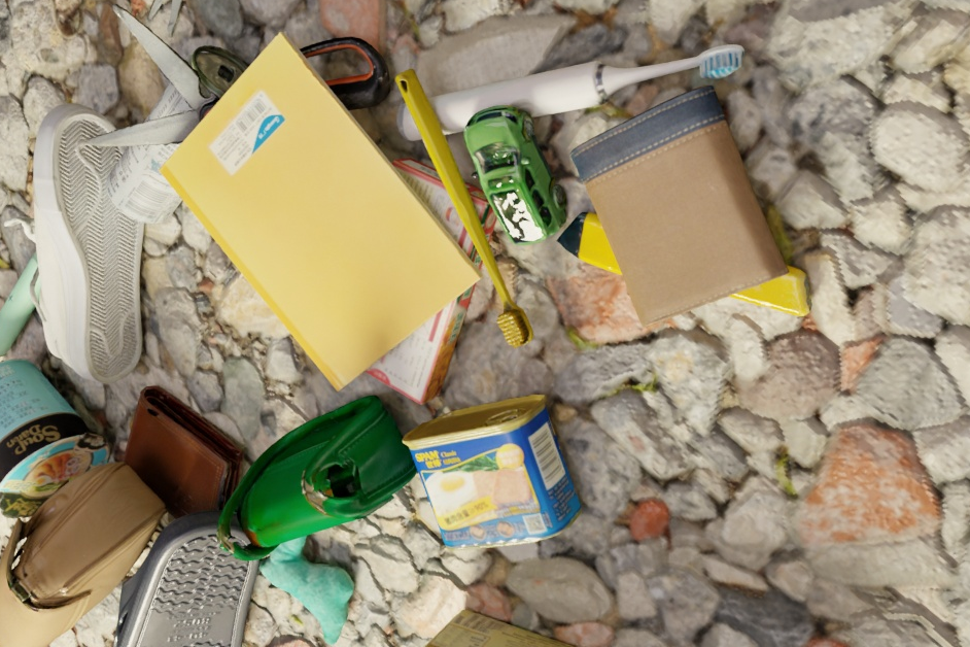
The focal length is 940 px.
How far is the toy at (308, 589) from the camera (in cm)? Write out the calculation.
Opposite edges: (273, 549), (344, 624)
True size parallel to the image plane: about 8.5 cm
Apparent size = sqrt((344 - 273)^2 + (624 - 549)^2) = 103 px
Distance from the camera = focal length * true size / apparent size = 940 * 8.5 / 103 = 77.6 cm
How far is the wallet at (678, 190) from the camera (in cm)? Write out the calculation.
Opposite edges: (639, 114), (715, 302)
True size parallel to the image plane: about 11.4 cm
Apparent size = sqrt((715 - 639)^2 + (302 - 114)^2) = 203 px
Distance from the camera = focal length * true size / apparent size = 940 * 11.4 / 203 = 52.8 cm
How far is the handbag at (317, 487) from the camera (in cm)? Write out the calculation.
Opposite edges: (217, 538), (410, 451)
True size parallel to the image plane: about 15.3 cm
Apparent size = sqrt((410 - 217)^2 + (538 - 451)^2) = 212 px
Distance from the camera = focal length * true size / apparent size = 940 * 15.3 / 212 = 67.8 cm
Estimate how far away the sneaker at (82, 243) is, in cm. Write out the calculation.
Opposite edges: (87, 107), (87, 379)
True size parallel to the image plane: about 23.1 cm
Apparent size = 379 - 107 = 272 px
Distance from the camera = focal length * true size / apparent size = 940 * 23.1 / 272 = 79.8 cm
